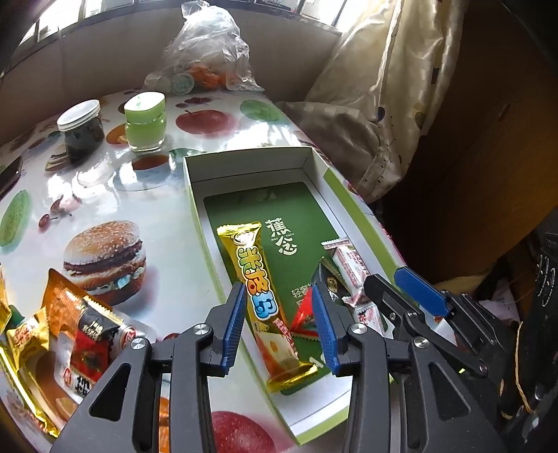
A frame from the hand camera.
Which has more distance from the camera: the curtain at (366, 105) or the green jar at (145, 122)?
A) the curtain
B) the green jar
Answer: A
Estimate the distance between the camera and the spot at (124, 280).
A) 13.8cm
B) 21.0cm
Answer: A
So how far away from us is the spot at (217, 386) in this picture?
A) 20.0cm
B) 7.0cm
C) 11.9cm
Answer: C
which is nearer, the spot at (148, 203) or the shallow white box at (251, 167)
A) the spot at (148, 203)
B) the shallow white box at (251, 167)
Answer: A
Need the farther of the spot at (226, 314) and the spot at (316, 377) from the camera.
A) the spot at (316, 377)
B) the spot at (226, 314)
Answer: A
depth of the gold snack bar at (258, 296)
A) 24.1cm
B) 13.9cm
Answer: B
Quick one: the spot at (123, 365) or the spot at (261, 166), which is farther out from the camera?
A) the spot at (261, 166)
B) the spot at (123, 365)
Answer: A
